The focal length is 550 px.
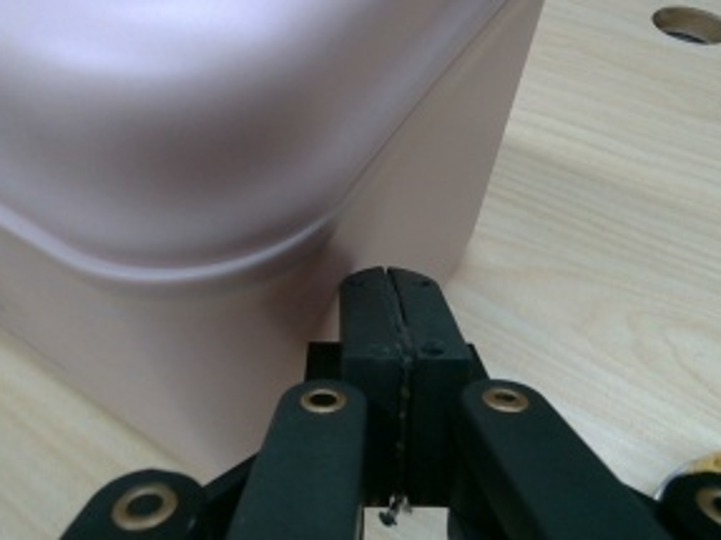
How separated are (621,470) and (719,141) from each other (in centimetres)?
20.0

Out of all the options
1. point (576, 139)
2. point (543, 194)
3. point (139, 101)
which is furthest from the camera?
point (576, 139)

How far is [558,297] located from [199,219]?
0.185 meters

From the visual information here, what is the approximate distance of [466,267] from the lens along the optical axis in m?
0.233

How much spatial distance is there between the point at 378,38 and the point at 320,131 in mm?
17

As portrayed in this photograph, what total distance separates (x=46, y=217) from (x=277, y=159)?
0.116 feet

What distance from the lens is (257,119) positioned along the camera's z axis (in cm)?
6.8

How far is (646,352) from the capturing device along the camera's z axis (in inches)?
8.27

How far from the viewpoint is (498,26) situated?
119mm

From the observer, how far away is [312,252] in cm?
8.4

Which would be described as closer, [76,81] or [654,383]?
[76,81]

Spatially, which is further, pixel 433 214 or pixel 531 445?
pixel 433 214

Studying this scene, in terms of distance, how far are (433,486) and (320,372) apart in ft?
0.078

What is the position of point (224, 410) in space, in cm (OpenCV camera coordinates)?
(-3.0, 3.1, 11.8)

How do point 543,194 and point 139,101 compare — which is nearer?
point 139,101

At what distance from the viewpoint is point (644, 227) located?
25.1 cm

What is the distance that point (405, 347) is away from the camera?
3.18 inches

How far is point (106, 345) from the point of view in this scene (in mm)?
107

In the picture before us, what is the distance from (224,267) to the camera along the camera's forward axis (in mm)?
75

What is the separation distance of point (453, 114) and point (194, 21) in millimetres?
72

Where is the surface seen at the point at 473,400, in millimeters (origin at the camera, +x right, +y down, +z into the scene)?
(15, 17, 72)

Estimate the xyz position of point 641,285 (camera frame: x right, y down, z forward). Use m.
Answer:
(0.116, 0.006, 0.231)

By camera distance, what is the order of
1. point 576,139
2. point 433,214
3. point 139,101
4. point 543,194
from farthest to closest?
point 576,139, point 543,194, point 433,214, point 139,101
